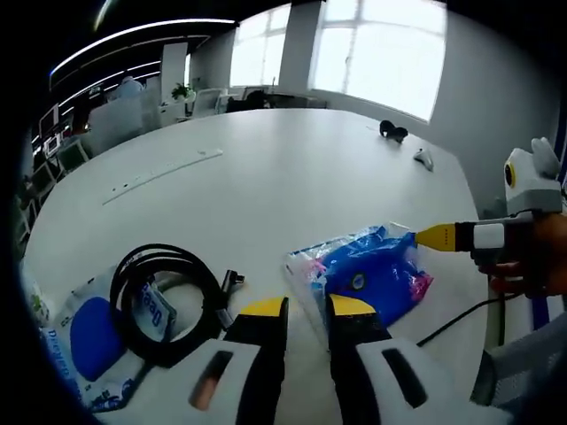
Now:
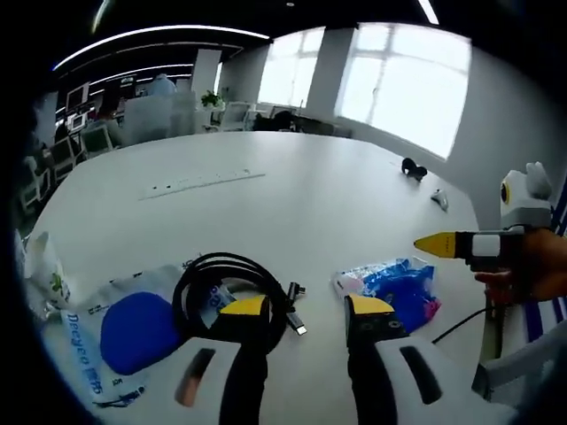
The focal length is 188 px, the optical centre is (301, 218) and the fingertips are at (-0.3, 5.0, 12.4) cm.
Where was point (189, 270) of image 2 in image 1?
[122, 268]
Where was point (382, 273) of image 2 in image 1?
[348, 248]
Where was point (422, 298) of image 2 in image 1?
[406, 275]
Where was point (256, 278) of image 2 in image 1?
[189, 269]
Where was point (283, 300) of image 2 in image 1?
[215, 294]
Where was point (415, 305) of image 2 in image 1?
[397, 286]
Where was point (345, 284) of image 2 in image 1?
[297, 268]
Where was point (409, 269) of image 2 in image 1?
[386, 239]
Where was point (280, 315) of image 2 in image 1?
[210, 312]
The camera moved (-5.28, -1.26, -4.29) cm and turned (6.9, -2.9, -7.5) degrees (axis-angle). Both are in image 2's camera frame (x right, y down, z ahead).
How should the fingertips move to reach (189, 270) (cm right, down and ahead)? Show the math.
In image 1: (122, 268)
Lens distortion: too large to triangulate
Estimated depth ≈ 14.9 cm
Right of the camera ≈ -10.6 cm
Down from the camera ≈ 4.9 cm
From the fingertips = (right, down, depth) − fingertips = (-10.6, 4.9, 14.9) − (-0.3, 5.0, 12.4) = (-10.3, -0.1, 2.5) cm
Between the fingers? no
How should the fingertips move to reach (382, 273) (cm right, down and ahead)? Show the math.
In image 1: (348, 248)
Lens distortion: too large to triangulate
Estimated depth ≈ 22.6 cm
Right of the camera ≈ 10.7 cm
Down from the camera ≈ 7.2 cm
From the fingertips = (right, down, depth) − fingertips = (10.7, 7.2, 22.6) − (-0.3, 5.0, 12.4) = (11.0, 2.2, 10.2) cm
Between the fingers? no
